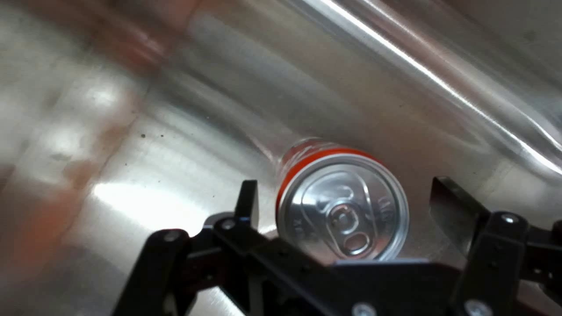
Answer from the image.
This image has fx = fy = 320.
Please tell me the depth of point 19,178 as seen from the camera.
The depth is 22.0 cm.
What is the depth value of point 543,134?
Around 23.6 cm.
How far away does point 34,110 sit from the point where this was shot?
The depth is 21.4 cm.
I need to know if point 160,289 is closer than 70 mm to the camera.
Nope.
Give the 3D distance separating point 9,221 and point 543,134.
Roughly 38.5 cm.
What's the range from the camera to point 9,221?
That's 22.4 cm.
